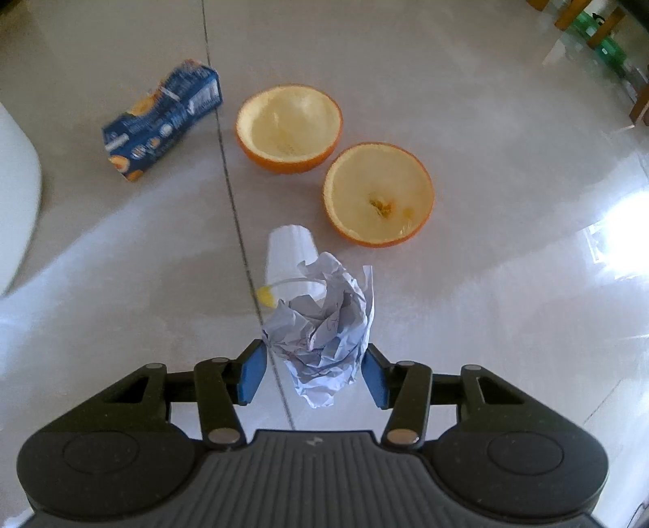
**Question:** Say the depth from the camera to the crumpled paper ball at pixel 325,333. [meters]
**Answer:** 0.122 m.

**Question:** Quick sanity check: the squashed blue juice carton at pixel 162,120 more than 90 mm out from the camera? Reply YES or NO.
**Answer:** YES.

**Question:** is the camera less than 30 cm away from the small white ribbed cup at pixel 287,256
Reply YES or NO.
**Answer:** YES.

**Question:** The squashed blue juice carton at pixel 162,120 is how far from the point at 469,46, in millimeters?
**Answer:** 437 mm.

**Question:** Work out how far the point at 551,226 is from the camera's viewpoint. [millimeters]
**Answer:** 267 mm.

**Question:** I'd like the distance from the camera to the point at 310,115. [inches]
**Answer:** 8.3 in.

